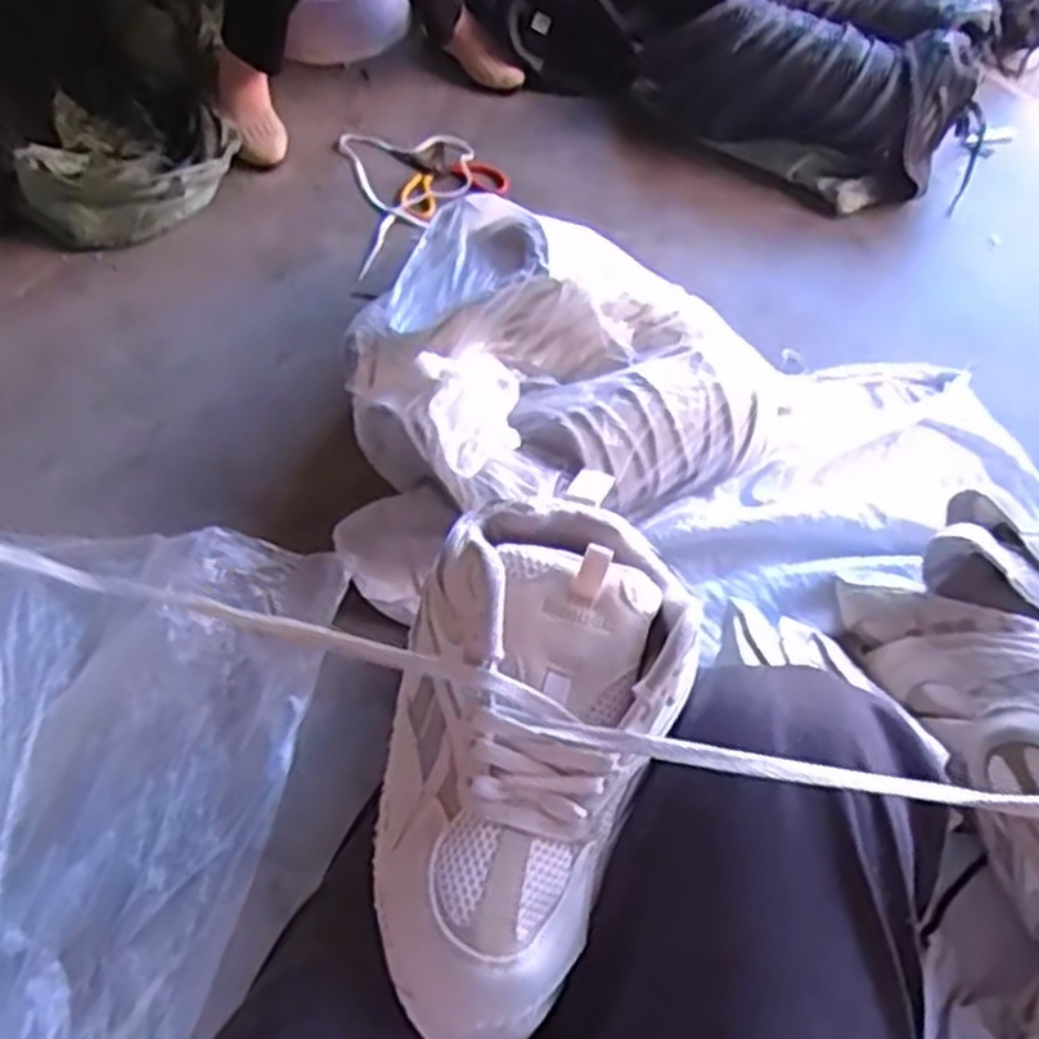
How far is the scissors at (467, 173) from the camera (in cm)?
143.1
